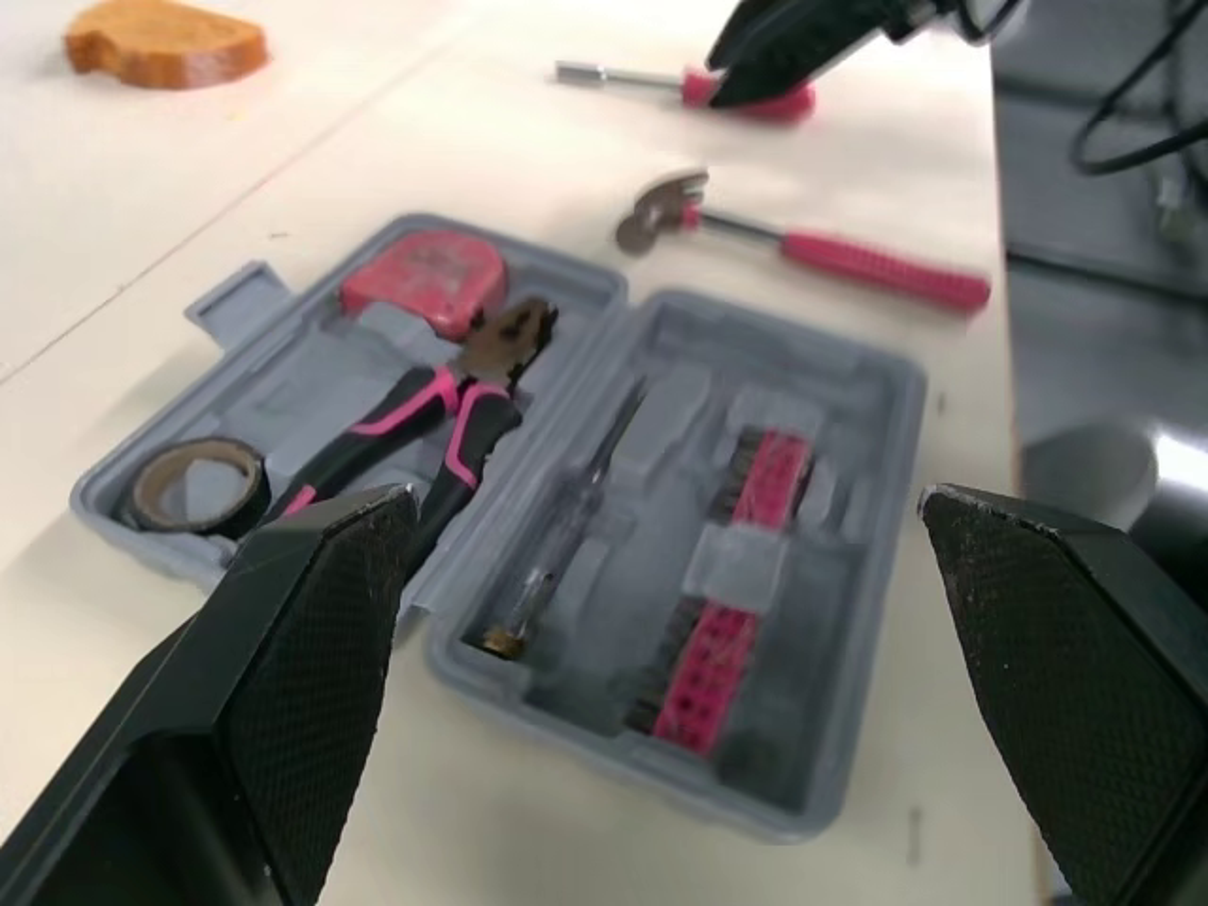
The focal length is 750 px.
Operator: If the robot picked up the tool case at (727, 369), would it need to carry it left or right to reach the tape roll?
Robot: left
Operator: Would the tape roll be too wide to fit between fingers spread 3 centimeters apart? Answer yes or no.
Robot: yes
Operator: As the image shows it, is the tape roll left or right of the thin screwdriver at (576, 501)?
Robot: left
